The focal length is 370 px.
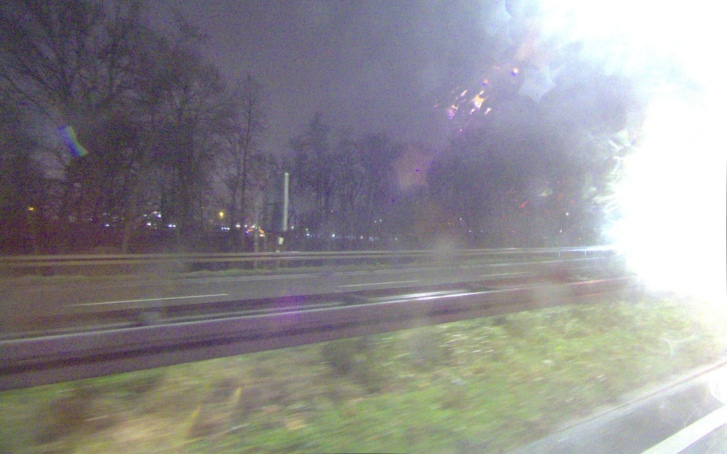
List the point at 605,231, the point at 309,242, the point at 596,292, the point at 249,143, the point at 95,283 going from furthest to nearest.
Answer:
the point at 249,143 → the point at 605,231 → the point at 309,242 → the point at 95,283 → the point at 596,292

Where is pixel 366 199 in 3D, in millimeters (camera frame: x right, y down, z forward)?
(14, -3633, 46089)

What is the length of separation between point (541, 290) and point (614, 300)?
2.03m

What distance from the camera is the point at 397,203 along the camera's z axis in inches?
1032

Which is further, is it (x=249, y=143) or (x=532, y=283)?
(x=249, y=143)

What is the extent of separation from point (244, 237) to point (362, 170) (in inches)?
996

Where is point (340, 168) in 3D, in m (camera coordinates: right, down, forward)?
(-3.15, -7.16, 45.28)

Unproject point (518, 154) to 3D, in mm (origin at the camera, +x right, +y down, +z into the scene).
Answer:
(11169, -5312, 27289)

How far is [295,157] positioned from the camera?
4345 centimetres

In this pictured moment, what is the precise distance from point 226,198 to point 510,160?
20.3 metres

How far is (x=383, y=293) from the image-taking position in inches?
341

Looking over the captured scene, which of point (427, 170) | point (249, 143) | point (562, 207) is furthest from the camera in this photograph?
point (427, 170)

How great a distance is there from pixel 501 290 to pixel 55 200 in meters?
28.9

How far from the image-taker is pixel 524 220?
96.1 feet

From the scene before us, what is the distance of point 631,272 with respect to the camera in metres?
6.37

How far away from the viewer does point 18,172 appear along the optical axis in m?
17.6

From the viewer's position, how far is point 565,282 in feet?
17.2

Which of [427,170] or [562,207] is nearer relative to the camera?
[562,207]

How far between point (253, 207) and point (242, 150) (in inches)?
1077

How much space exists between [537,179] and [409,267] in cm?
1721

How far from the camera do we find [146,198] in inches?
705

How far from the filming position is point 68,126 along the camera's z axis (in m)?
23.8

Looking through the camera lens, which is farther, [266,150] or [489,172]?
[266,150]
